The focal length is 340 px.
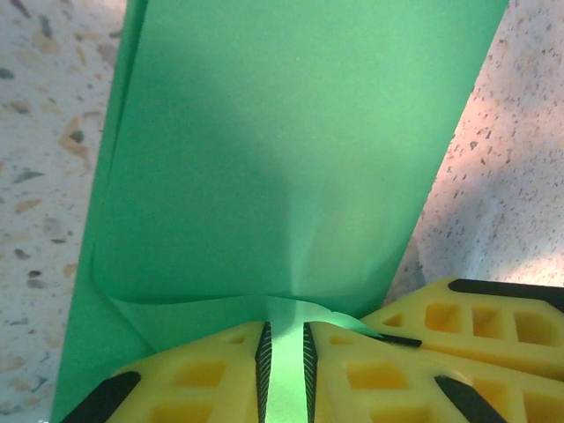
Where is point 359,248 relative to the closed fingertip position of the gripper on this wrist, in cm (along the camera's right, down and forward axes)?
(2.3, -2.3, 1.3)

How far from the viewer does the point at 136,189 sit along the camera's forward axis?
6.4cm

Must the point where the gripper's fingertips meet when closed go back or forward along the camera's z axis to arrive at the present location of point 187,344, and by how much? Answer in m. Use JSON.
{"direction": "back", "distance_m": 0.018}

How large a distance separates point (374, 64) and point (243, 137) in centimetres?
4.0

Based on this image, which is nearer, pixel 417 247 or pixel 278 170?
pixel 278 170

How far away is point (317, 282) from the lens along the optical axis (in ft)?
0.327

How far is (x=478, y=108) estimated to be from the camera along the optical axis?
0.119 metres

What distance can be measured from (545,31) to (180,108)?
0.465ft

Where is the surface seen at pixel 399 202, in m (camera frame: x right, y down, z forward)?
(0.038, -0.003, 0.110)

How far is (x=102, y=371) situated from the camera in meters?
0.071

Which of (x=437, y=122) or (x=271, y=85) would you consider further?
(x=437, y=122)

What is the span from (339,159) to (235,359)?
2.12 inches

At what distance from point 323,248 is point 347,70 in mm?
47

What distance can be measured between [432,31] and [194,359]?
0.103m

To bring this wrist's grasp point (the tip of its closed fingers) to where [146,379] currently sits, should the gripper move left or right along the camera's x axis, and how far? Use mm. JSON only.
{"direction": "left", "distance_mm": 26}

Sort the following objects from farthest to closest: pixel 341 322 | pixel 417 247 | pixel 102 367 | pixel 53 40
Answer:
pixel 417 247, pixel 341 322, pixel 102 367, pixel 53 40

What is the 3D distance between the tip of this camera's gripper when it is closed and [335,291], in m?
0.022

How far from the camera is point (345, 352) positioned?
0.071 meters

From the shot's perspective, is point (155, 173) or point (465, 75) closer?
point (155, 173)

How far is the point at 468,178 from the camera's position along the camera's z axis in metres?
0.129

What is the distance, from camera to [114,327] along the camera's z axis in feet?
0.228

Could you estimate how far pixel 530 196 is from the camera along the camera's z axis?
0.168 metres

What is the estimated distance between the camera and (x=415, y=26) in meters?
0.090

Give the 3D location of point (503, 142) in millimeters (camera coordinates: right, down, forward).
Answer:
(89, -28, 136)

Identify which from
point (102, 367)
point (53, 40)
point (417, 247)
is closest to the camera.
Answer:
point (53, 40)

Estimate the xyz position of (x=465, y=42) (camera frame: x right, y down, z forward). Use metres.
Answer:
(0.056, -0.051, 0.103)

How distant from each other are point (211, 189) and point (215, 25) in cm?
3.1
